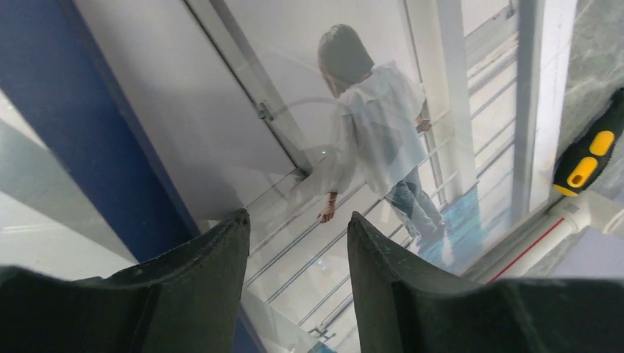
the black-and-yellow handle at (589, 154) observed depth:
27.7 centimeters
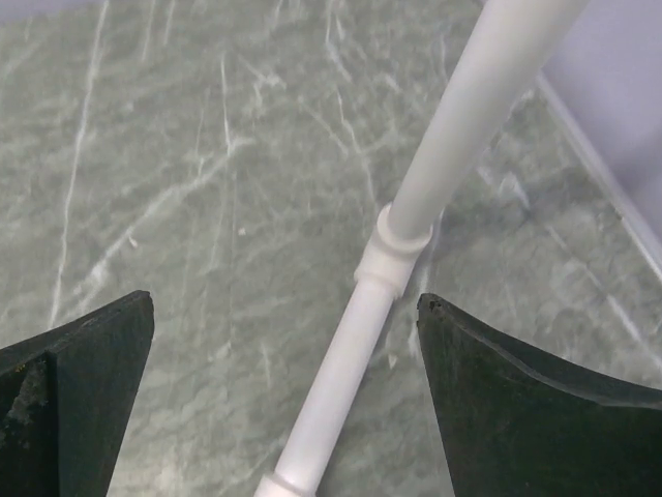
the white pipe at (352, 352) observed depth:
26.2 centimeters
